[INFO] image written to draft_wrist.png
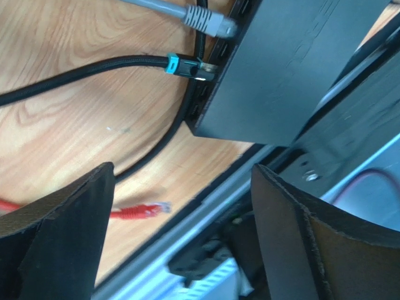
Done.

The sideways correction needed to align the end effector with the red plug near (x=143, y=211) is 1.4 inches left.
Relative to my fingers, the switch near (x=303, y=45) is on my right.
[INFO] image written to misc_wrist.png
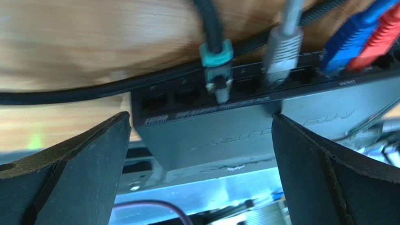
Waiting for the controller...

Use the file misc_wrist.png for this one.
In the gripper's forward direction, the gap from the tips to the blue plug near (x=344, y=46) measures 0.3 inches.
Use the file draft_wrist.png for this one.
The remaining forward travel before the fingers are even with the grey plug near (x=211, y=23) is 3.0 inches.
